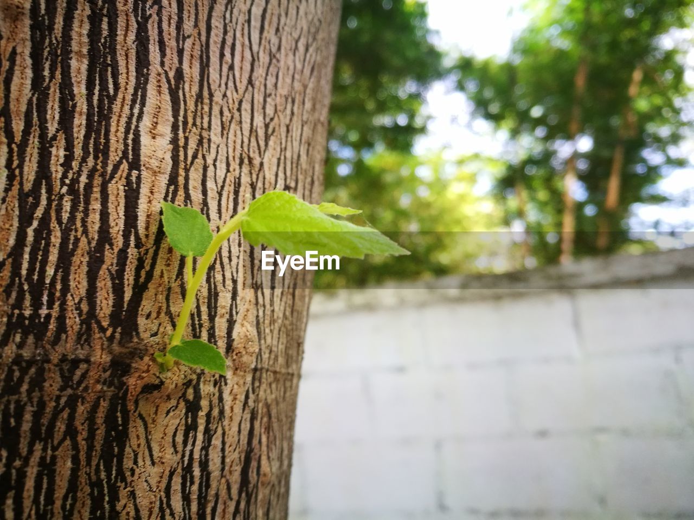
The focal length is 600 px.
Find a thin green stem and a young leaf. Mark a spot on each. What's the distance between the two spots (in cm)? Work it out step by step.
Thin green stem: pixel (200, 275), depth ≈ 23.6 cm
Young leaf: pixel (309, 229), depth ≈ 23.2 cm
Difference across the image ≈ 4.7 cm
Depth difference = 23.6 - 23.2 = 0.4 cm
Distance = √(difference across the image² + depth difference²) = √(4.7² + 0.4²) = 4.7 cm
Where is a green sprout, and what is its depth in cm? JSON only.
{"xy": [258, 229], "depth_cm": 23.5}
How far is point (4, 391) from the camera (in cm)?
22.9
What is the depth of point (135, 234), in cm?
24.4
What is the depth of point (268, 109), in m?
0.278
